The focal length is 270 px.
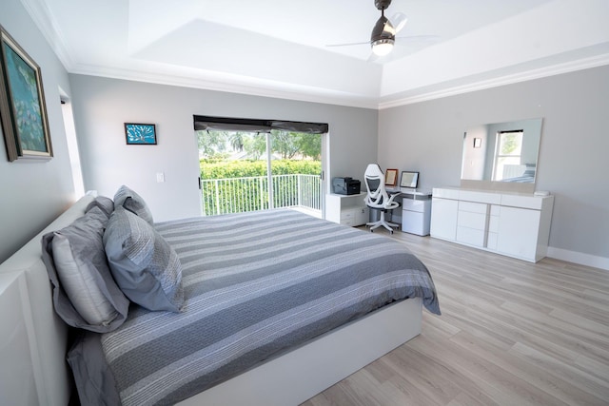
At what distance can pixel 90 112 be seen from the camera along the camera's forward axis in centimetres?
296

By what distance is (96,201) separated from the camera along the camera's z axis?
77.5 inches

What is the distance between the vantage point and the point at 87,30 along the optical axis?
2133 mm

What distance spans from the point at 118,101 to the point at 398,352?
3.78 metres

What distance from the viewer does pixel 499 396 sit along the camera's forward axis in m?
1.53

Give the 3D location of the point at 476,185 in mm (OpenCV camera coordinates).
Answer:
(2632, -263, 4078)

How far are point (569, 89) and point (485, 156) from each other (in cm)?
113

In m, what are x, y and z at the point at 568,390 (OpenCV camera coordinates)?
(1.55, 1.10, 1.56)

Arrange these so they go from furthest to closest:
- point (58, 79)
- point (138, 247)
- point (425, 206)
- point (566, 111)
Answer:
point (425, 206) → point (566, 111) → point (58, 79) → point (138, 247)

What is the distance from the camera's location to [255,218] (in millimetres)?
2783

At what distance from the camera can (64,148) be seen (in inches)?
90.3

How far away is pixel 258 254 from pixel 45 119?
65.9 inches

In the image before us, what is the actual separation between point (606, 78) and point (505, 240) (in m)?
2.05

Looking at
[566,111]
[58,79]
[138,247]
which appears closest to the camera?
[138,247]

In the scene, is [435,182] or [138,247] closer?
[138,247]

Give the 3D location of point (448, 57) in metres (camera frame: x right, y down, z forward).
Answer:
(1.83, -1.85, 3.38)

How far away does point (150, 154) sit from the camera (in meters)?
3.30

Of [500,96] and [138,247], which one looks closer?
[138,247]

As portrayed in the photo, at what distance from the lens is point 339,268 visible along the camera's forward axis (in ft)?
5.35

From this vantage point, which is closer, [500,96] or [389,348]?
[389,348]

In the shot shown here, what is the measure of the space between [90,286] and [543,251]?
4599 mm

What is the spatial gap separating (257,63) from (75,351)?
3.08m

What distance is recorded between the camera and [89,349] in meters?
1.04
